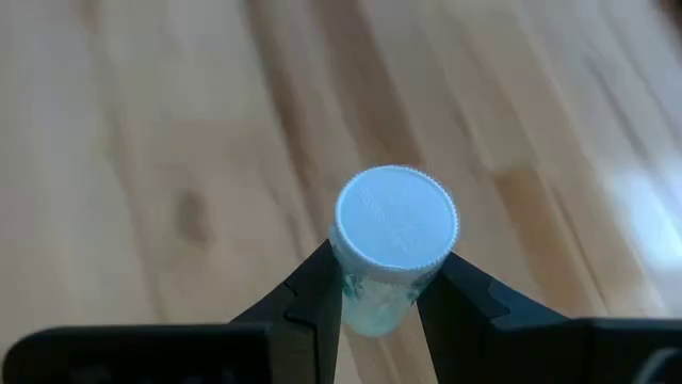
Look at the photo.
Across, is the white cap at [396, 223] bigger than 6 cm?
nope
